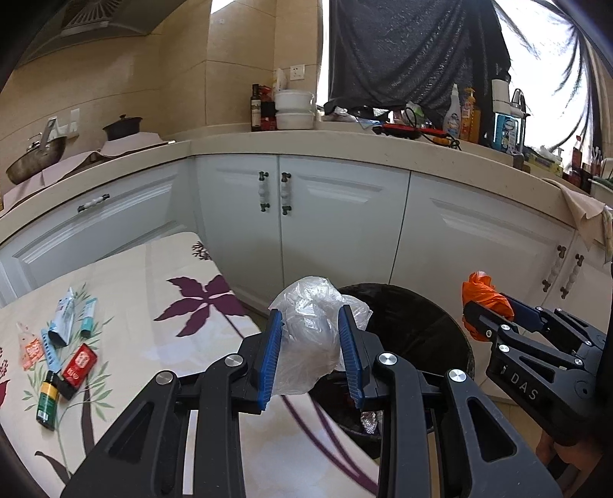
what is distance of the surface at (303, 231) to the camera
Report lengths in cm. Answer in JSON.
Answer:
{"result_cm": 65.3}
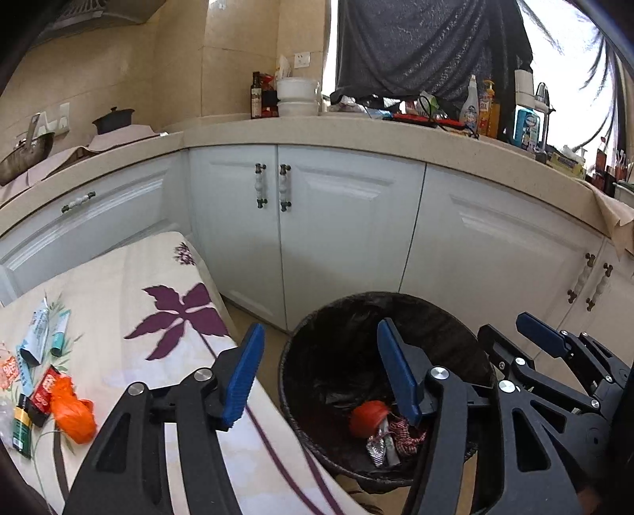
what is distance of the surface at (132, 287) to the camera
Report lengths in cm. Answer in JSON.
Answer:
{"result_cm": 24.2}
